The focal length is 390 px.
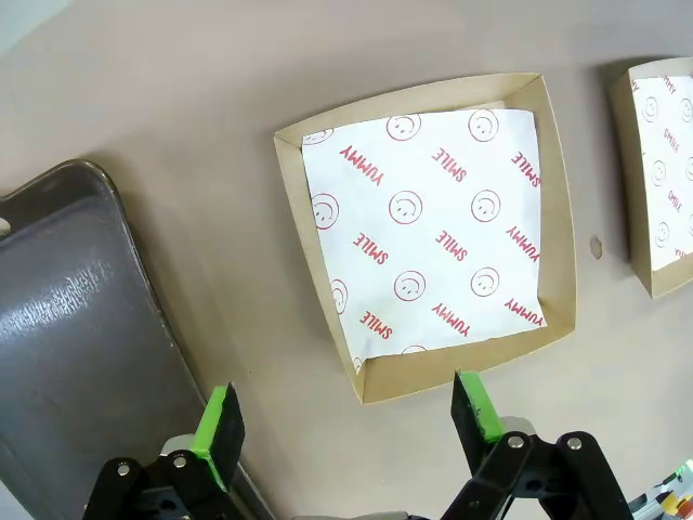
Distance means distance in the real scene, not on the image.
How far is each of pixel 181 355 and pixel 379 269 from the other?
4.73 inches

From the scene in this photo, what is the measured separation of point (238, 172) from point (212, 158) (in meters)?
0.016

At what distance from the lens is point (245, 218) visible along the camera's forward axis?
0.199 m

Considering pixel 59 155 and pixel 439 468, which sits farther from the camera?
pixel 439 468

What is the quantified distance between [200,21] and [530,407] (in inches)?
12.57

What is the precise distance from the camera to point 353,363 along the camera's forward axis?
0.207 meters

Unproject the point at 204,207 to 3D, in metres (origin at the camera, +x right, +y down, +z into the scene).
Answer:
(-0.075, -0.030, 0.196)

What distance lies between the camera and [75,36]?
0.162m

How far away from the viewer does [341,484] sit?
25.5 centimetres

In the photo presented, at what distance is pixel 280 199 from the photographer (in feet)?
0.647

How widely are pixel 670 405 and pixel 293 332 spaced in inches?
14.25

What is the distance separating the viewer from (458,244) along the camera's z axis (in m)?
0.208

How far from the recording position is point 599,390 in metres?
0.248

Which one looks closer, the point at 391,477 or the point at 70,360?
the point at 70,360

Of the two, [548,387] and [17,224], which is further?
[548,387]

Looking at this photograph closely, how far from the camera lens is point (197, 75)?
17.7 centimetres

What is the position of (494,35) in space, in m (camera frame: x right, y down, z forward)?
(0.081, -0.125, 0.177)

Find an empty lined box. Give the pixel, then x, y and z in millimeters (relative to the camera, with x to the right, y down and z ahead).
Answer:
[433,233], at (47, -17, 205)
